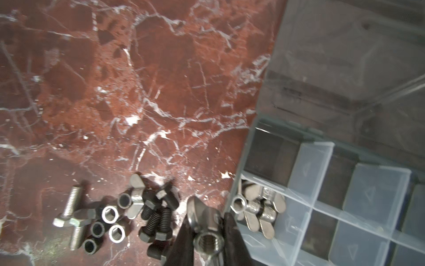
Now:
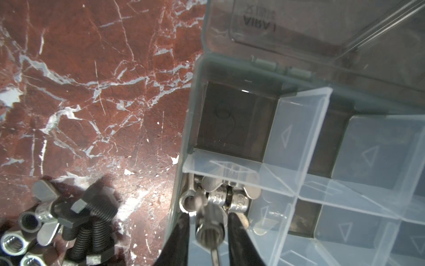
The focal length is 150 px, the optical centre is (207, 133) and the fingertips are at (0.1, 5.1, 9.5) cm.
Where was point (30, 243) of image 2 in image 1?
[119, 216]
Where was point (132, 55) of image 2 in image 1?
[207, 105]
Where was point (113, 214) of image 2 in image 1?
[176, 207]
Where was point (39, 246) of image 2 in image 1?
[126, 220]
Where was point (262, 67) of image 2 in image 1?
[292, 125]
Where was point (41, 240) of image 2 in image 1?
[129, 215]
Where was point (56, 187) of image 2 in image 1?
[143, 181]
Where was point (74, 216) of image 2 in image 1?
[157, 201]
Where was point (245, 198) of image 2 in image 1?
[273, 211]
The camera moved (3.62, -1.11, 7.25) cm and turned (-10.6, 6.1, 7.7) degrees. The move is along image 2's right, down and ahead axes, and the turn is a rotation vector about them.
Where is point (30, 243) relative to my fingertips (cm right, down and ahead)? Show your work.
Same point in image 1: (119, 216)
Lens distortion: small
With the camera's turn undone = (119, 216) rotated by (10.6, -6.1, -7.7) degrees = (115, 198)
Disparity in x = 115 - 30 = 85 px
Pixels from centre = 115 - 207 = -92 px
Depth = (focal length * move right - pixels from centre * move ahead) / disparity = (150 * 3.62 - (-92) * 7.25) / 85 = (543 - (-667)) / 85 = 1210 / 85 = 14.2 cm
Right of the camera: about -16.9 cm
Down from the camera: about 9.7 cm
Offset = (right, down, depth) - fingertips = (-16.9, 9.7, 14.2) - (0.1, 5.1, 9.5) = (-17.0, 4.6, 4.7) cm
If I closed now, would that point be between the fingertips? no
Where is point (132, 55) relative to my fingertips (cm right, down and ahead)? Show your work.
Same point in image 1: (207, 105)
Lens distortion: small
With the camera's turn undone = (207, 105) rotated by (10.6, -6.1, -7.7) degrees = (185, 76)
Disparity in x = 185 - 132 = 53 px
Pixels from centre = 185 - 207 = -22 px
Depth = (focal length * move right - pixels from centre * move ahead) / disparity = (150 * 3.62 - (-22) * 7.25) / 53 = (543 - (-159.5)) / 53 = 702.5 / 53 = 13.3 cm
Right of the camera: about -6.7 cm
Down from the camera: about -6.5 cm
Offset = (right, down, depth) - fingertips = (-6.7, -6.5, 13.3) - (0.1, 5.1, 9.5) = (-6.8, -11.6, 3.8) cm
If I closed now, would that point be between the fingertips? no
